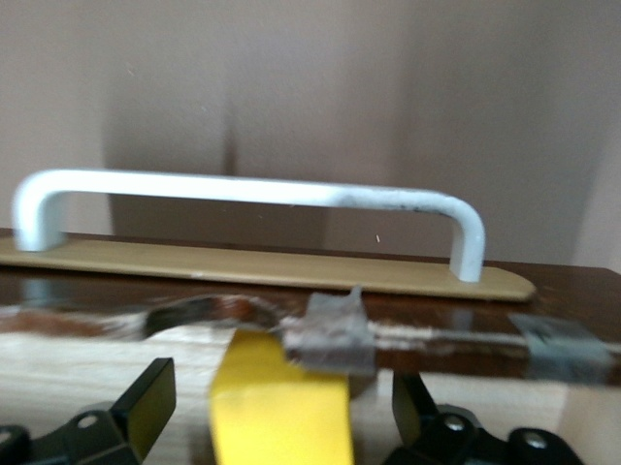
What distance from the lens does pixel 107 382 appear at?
198 mm

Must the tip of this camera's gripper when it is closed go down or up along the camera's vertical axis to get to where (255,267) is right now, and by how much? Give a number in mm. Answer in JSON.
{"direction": "up", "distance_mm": 48}

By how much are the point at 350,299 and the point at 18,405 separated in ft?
0.673

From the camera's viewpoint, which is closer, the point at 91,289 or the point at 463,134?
the point at 91,289

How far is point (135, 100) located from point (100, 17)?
0.182 ft

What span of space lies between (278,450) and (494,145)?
0.235 m

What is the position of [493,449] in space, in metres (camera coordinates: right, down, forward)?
(0.049, 0.058, 0.101)

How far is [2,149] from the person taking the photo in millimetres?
282

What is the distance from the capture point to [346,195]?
12.0cm

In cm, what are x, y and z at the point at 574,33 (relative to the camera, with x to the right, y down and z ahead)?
(16.8, -12.9, 23.9)

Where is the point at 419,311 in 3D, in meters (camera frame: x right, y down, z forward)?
(0.034, 0.024, 0.118)

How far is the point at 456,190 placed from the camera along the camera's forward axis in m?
0.273

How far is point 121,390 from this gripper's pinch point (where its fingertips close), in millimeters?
101

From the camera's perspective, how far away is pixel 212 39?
0.252 metres

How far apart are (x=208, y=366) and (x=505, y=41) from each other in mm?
269

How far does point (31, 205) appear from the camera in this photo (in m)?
0.134

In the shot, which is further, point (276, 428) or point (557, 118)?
point (557, 118)

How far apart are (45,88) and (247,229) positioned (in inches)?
6.93

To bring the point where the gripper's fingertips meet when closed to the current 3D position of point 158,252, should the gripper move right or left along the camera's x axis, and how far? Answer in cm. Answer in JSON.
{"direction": "left", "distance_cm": 4.9}

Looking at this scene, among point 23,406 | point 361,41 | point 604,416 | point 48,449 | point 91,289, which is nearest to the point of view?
point 48,449

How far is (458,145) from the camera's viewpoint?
0.865ft

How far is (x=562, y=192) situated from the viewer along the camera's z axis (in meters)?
0.269

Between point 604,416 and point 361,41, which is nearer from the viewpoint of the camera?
point 604,416

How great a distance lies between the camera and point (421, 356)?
0.104m

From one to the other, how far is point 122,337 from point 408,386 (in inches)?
3.64

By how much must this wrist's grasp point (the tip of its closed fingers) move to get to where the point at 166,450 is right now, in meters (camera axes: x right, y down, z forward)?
(-0.073, 0.064, 0.048)

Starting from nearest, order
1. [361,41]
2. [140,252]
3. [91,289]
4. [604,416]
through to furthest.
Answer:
[91,289]
[140,252]
[604,416]
[361,41]
